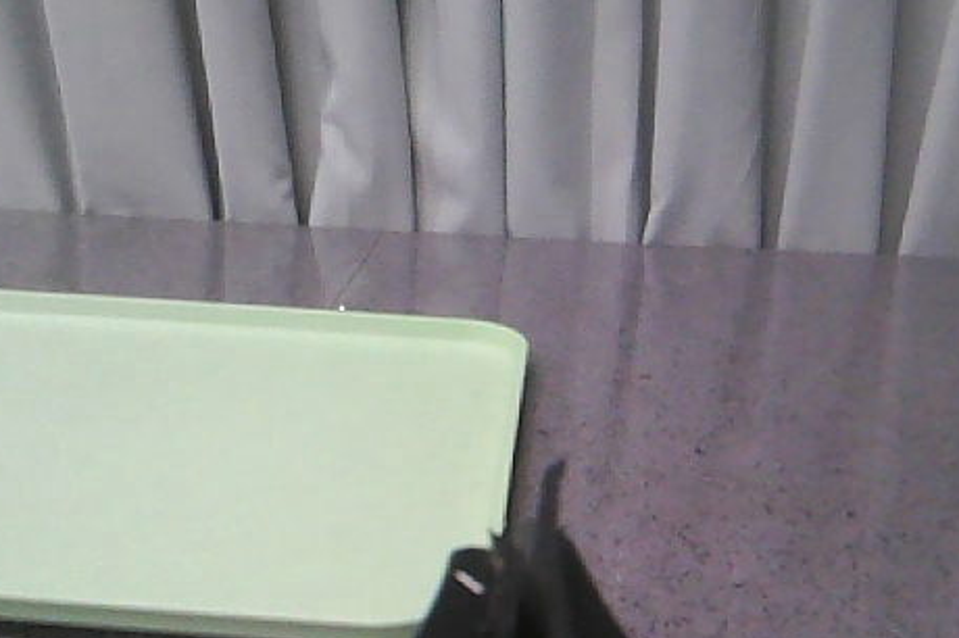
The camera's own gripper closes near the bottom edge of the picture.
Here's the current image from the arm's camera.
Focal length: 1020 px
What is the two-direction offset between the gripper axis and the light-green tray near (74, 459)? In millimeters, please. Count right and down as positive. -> [-162, 106]
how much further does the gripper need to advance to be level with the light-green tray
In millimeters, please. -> 246
